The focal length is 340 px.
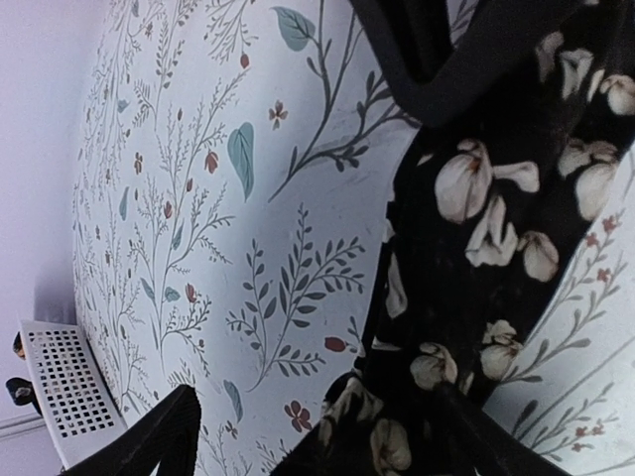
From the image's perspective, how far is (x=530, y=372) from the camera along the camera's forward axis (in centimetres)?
7.9

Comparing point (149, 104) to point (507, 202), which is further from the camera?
point (149, 104)

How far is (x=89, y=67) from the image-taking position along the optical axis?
0.331 m

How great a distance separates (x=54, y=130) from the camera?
0.343 metres

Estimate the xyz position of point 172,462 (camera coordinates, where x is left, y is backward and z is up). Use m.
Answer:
(0.041, -0.076, -0.066)

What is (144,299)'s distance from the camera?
0.237 meters

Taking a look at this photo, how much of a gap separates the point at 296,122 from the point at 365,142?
0.032 meters

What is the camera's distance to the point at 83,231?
0.358 m

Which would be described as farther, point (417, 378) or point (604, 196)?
point (417, 378)

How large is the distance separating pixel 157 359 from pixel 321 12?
0.848 ft

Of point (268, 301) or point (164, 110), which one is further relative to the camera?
point (164, 110)

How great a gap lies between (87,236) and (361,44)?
38.0cm

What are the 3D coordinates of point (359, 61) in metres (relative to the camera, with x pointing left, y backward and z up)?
(-0.015, -0.105, 0.059)

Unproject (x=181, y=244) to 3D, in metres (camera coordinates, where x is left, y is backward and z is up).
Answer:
(0.078, -0.188, -0.007)

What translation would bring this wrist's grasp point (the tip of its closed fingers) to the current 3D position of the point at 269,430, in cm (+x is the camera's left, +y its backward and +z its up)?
(2.4, -6.2, -5.1)

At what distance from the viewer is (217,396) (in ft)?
0.601

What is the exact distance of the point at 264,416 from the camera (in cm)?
15.6

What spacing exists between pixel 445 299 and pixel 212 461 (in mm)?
223

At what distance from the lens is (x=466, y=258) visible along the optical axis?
8.1 cm

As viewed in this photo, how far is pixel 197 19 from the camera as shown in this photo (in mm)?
165

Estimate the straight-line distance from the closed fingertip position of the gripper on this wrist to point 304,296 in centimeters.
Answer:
4.6

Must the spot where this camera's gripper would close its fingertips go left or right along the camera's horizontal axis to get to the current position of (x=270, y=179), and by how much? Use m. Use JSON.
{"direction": "left", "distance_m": 0.018}

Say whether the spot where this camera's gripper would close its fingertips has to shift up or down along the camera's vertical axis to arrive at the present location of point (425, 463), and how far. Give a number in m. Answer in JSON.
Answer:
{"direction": "down", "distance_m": 0.024}

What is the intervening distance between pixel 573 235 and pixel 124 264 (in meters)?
0.300

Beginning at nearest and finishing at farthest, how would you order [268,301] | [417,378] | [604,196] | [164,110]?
[604,196], [417,378], [268,301], [164,110]

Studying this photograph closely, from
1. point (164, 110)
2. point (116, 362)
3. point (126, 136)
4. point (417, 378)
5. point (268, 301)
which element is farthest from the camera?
point (116, 362)
